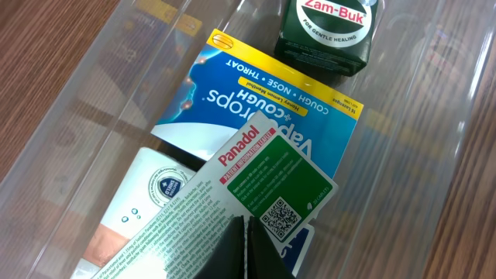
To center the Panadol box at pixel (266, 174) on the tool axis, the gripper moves 0.009 m to the right and 0.009 m up.
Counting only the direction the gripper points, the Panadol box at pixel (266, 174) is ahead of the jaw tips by 0.023 m.
